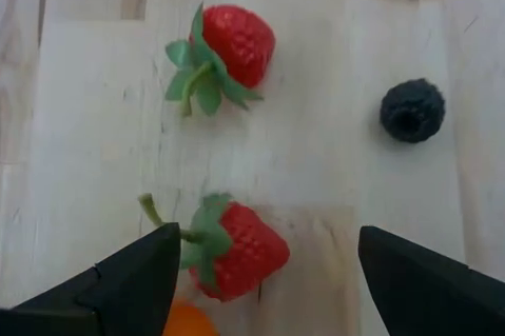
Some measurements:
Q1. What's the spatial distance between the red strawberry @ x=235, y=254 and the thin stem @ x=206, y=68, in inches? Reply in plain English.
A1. The distance of the red strawberry @ x=235, y=254 from the thin stem @ x=206, y=68 is about 2.5 inches.

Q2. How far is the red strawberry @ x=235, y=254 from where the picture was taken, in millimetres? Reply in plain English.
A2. The camera sees the red strawberry @ x=235, y=254 at a depth of 106 millimetres.

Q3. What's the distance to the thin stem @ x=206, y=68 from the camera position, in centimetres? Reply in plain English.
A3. From where the picture was taken, the thin stem @ x=206, y=68 is about 11.6 centimetres away.

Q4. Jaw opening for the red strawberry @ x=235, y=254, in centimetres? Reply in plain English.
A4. The span of the red strawberry @ x=235, y=254 from edge to edge is 3.0 centimetres.

